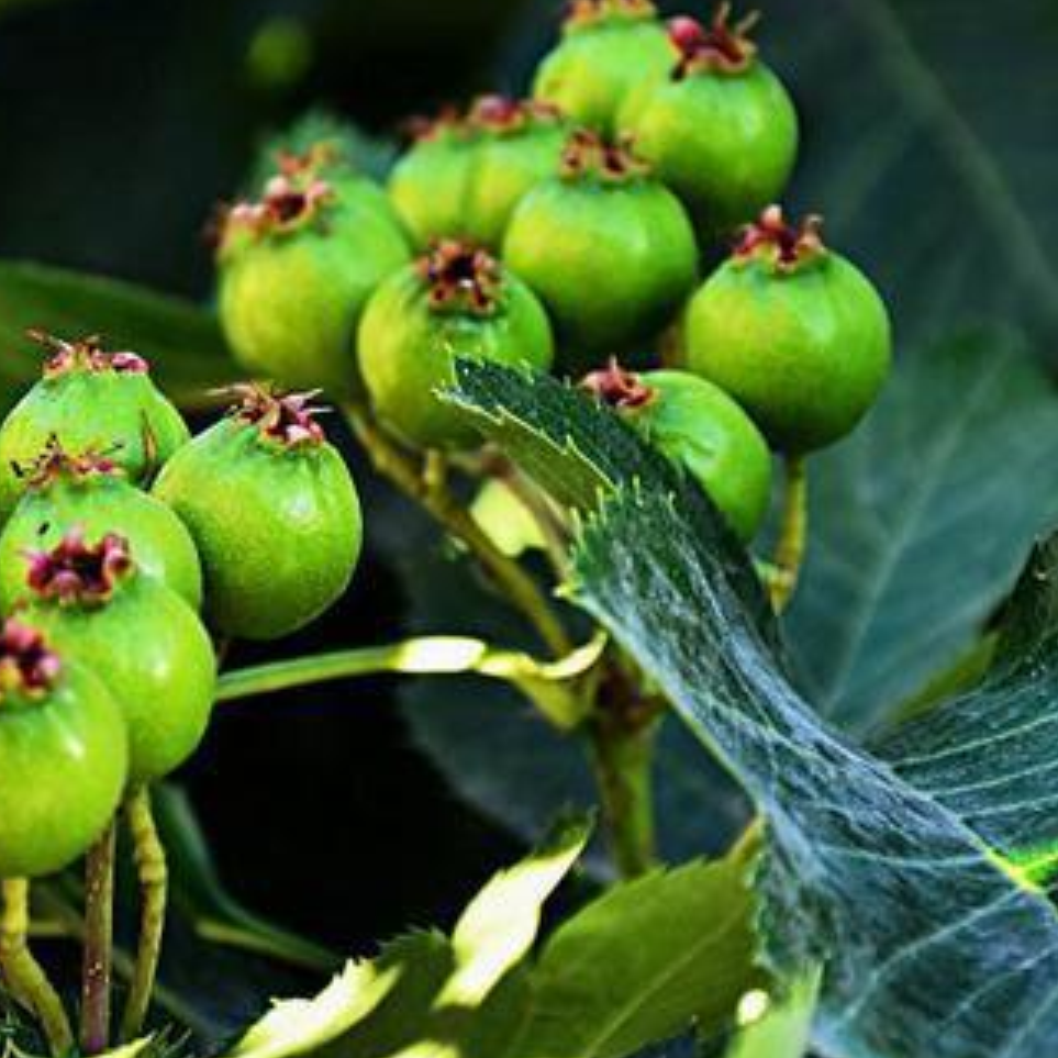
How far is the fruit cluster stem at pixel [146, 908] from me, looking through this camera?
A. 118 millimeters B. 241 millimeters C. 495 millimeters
B. 241 millimeters
